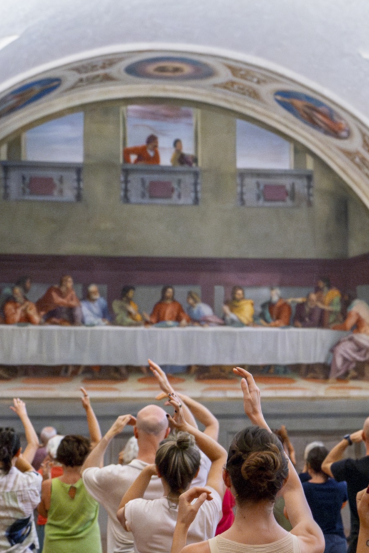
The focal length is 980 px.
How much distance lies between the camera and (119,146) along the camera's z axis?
15901 millimetres

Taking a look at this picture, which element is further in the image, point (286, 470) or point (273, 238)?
point (273, 238)

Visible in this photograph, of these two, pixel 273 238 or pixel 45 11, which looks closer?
pixel 45 11

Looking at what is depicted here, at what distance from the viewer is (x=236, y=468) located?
9.41 ft

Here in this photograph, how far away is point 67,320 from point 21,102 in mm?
3416

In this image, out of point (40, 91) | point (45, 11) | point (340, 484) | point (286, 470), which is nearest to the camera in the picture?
point (286, 470)

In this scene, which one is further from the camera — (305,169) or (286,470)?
(305,169)

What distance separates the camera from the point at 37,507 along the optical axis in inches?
237

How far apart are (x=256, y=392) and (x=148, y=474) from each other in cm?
84

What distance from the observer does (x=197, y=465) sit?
3.85 m

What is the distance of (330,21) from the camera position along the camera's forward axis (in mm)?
12379

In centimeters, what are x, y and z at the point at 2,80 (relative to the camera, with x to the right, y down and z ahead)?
(-251, -270, 1344)

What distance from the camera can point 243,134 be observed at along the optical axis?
16211 millimetres

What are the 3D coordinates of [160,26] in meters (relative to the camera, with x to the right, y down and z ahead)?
(-0.34, -3.51, 13.75)

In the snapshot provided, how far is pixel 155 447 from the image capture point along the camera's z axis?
4.60 meters

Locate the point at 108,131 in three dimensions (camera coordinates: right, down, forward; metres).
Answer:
(-1.23, -2.35, 15.86)

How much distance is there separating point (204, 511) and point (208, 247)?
12166 millimetres

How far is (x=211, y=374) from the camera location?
15.6 m

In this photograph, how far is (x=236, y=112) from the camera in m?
16.2

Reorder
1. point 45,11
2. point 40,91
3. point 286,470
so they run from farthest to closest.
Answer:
point 40,91
point 45,11
point 286,470

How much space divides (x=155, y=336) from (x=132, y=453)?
291 inches

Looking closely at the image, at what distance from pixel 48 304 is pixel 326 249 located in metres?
4.65

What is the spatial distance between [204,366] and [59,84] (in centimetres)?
494
